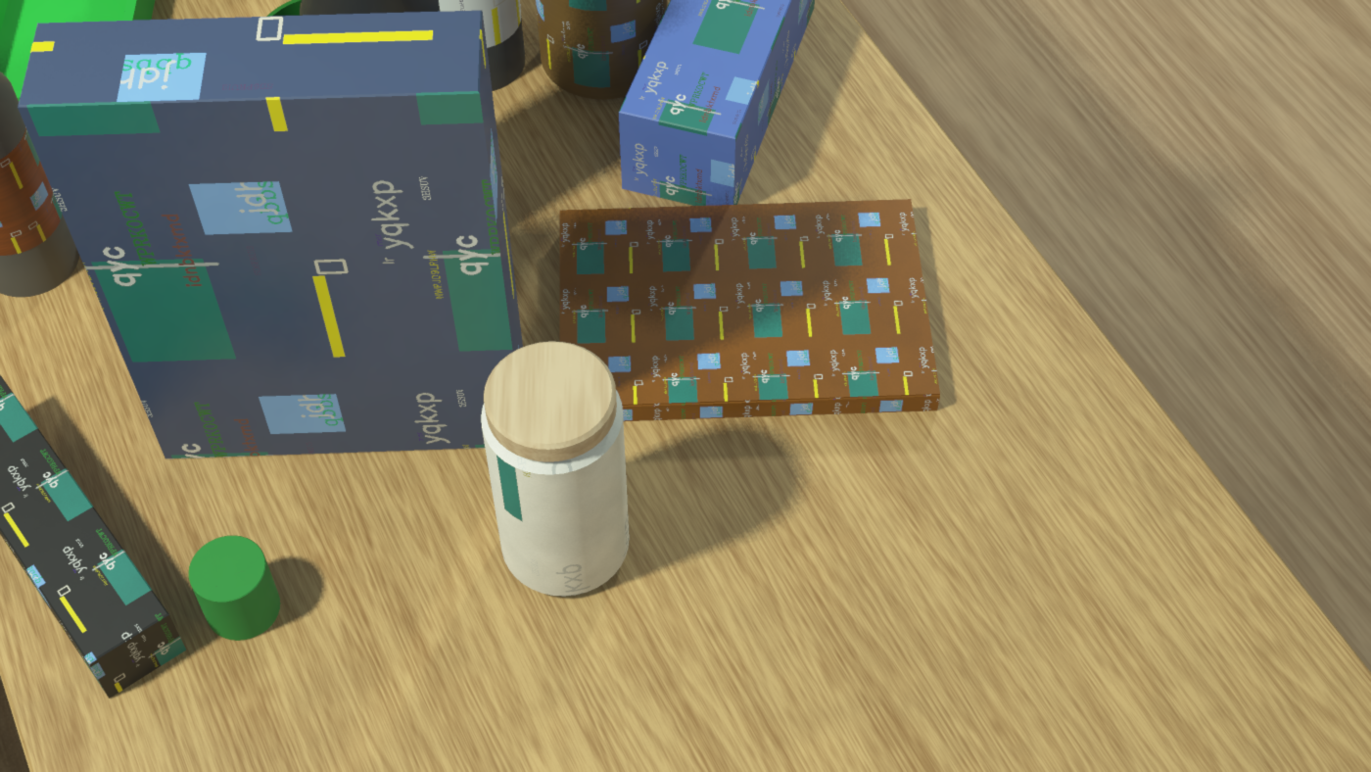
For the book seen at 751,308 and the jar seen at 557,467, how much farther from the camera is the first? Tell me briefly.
Something like 202 mm.
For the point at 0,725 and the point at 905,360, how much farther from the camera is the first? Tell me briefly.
Something like 576 mm.
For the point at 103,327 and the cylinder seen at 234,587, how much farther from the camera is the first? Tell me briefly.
Something like 154 mm.
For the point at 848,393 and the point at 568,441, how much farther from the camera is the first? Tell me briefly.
Something like 178 mm.
